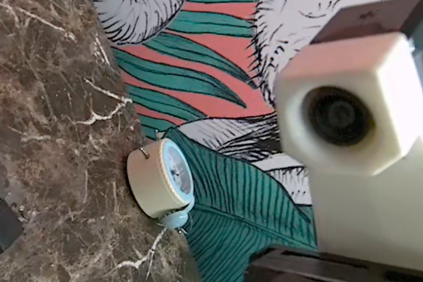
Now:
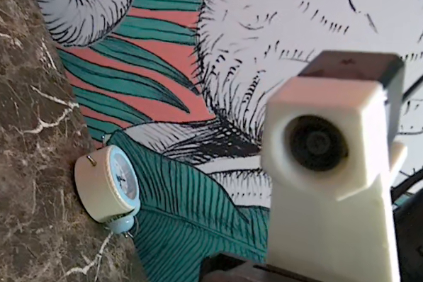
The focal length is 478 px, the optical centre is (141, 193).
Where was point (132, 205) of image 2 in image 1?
[186, 201]
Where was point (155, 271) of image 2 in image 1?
[210, 272]
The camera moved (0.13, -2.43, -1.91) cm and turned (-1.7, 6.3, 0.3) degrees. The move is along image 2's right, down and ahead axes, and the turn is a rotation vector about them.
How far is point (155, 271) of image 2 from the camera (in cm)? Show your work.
Same point in image 1: (210, 272)
Lens distortion: small, but non-square pixels can throw off triangulation
Estimated depth ≈ 78.0 cm
